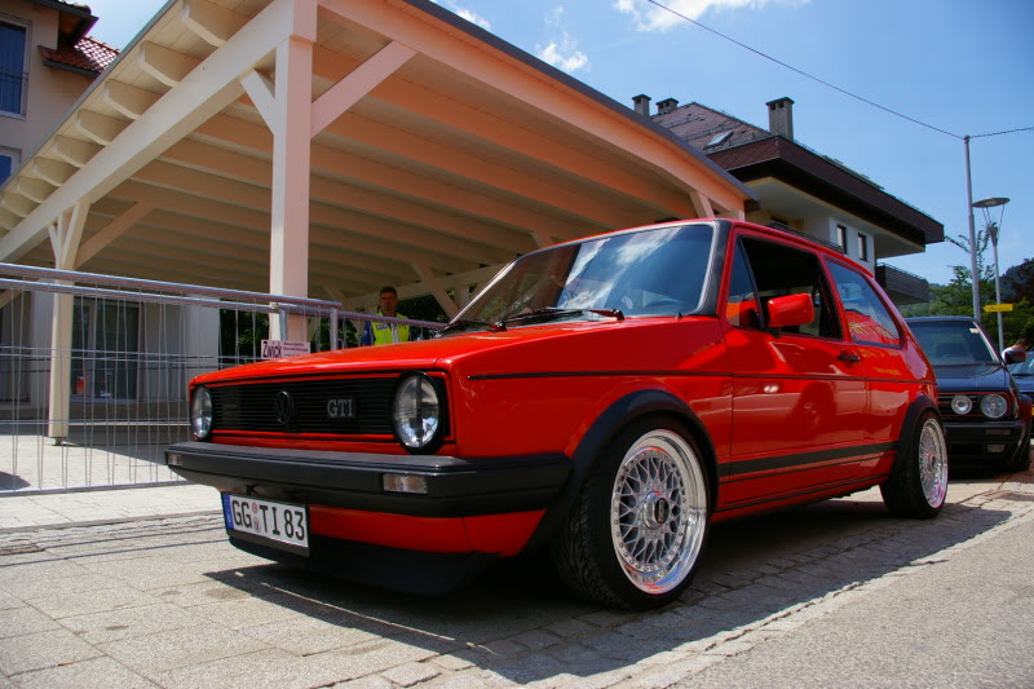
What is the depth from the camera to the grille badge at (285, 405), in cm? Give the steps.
Opposite edges: (282, 390), (285, 425)
Actual size parallel to the image plane ~ 10.3 cm
Size in the image = sqrt((285 - 282)**2 + (425 - 390)**2) = 35 px
Focal length ~ 770 px
Distance = focal length * actual size / size in the image = 770 * 10.3 / 35 = 226.6 cm
